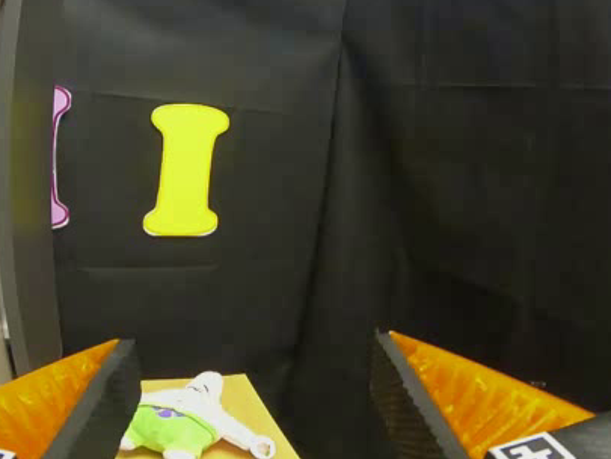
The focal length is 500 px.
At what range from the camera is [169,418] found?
0.621 meters

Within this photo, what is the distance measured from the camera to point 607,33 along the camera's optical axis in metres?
0.518

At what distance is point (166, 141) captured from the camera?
0.898 metres

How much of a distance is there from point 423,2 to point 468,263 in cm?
56.5

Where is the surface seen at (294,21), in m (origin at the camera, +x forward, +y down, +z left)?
(0.979, -0.516, 0.016)

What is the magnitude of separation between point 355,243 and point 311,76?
1.441 feet

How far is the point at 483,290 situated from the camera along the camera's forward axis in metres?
0.770

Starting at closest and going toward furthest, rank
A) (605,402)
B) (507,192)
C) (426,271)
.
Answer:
(605,402) → (507,192) → (426,271)

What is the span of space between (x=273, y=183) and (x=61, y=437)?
39.02 inches

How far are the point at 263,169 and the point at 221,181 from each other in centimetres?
10.4

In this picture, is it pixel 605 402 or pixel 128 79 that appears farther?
pixel 128 79

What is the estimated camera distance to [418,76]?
2.861 feet

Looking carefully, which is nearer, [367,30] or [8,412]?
[8,412]

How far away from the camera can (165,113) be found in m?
0.880

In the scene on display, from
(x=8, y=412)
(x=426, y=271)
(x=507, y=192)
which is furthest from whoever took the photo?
(x=426, y=271)

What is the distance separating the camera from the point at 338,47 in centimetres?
105.9

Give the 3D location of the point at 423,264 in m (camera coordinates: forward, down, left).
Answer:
(0.901, 0.082, -0.222)

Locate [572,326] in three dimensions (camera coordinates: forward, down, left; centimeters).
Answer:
(61.8, 17.9, -38.3)

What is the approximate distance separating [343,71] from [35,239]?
0.833 m

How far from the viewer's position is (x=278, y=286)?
116.3 cm

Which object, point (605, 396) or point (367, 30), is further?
point (367, 30)

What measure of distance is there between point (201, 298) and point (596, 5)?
97.3 centimetres

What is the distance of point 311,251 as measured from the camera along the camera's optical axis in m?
1.186
